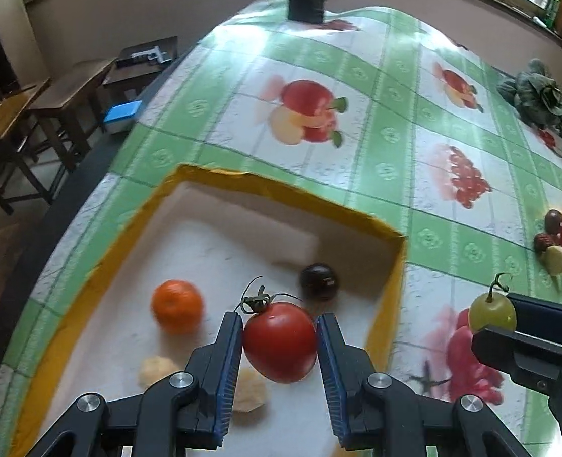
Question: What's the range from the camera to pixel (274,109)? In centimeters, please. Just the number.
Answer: 29.9

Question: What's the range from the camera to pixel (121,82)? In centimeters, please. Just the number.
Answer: 92.3

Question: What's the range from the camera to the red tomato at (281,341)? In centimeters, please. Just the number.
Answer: 11.1

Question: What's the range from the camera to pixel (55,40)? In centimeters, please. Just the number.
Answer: 112.0

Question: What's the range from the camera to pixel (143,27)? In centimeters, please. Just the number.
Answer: 115.6

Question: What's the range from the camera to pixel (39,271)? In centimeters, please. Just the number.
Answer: 21.9

